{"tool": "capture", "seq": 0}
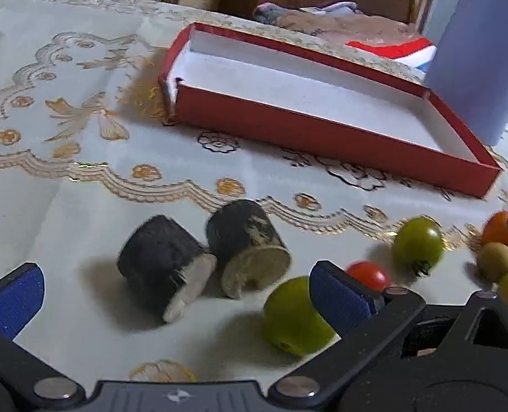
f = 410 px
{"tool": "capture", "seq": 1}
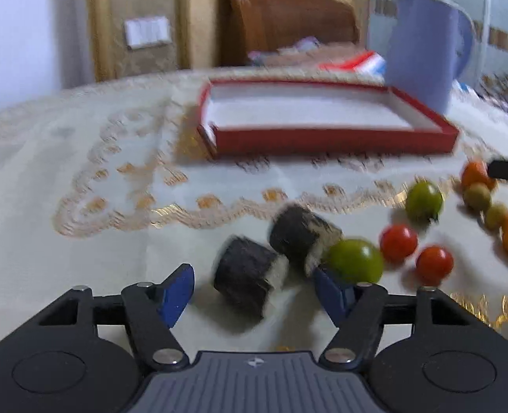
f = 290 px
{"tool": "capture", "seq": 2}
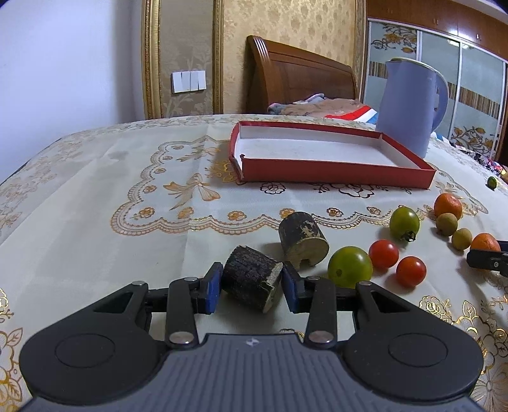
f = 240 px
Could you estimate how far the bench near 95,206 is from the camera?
24.7 cm
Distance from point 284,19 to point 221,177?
158.7 cm
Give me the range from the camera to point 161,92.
82.0 cm
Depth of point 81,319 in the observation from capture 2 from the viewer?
5.6 cm
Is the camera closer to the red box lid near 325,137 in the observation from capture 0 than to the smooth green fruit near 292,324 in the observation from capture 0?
no
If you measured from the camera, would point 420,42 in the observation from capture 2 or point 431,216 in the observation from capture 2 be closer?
point 431,216 in the observation from capture 2
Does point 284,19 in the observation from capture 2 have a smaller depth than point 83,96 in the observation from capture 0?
no
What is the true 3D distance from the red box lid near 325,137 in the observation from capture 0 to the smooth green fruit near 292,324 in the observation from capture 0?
18.6 cm
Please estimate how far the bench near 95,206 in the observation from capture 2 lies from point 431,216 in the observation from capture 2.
43.3 cm
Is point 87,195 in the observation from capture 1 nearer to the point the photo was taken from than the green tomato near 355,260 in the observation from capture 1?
no
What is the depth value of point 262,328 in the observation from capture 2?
13.8 cm
